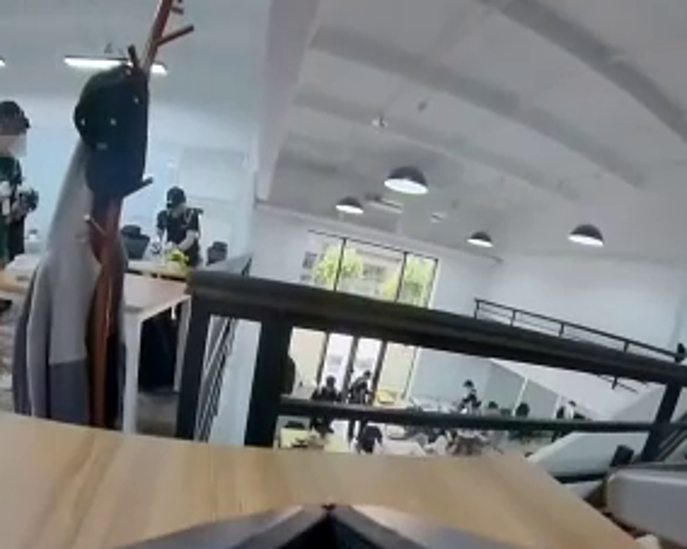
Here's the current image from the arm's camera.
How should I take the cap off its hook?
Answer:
Lift it gently upward off the peg while keeping the stand steady so it doesn't tip.
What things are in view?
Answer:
There are wooden tabletops, a black railing, a wooden stand with a cap and a grey garment, hanging lamps, tall windows and several people.
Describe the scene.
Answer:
The view looks from a wooden surface on an upper level, past a black railing, to a bright room below where several people are gathered. At left, other people stand near a table behind a stand holding clothing and a dark cap. Dome-shaped lamps hang from the white ceiling, and tall windows let in daylight.
Out of the coat rack seen at 114,240 and the point at 468,3, which one is the farther away?
Answer:
The point at 468,3 is the more distant one.
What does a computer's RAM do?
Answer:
RAM temporarily holds the data and programs the computer is currently using so they can be accessed quickly.
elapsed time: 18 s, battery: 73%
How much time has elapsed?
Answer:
The elapsed time is 18 s.
